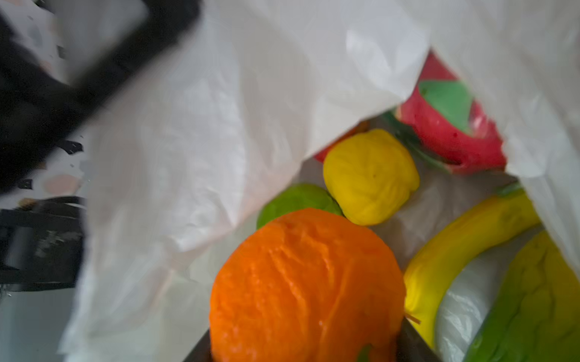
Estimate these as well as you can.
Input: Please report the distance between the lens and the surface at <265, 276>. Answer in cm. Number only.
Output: 7.1
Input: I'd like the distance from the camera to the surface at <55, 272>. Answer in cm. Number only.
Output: 29.2
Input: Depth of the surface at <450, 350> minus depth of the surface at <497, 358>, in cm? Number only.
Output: 3.8
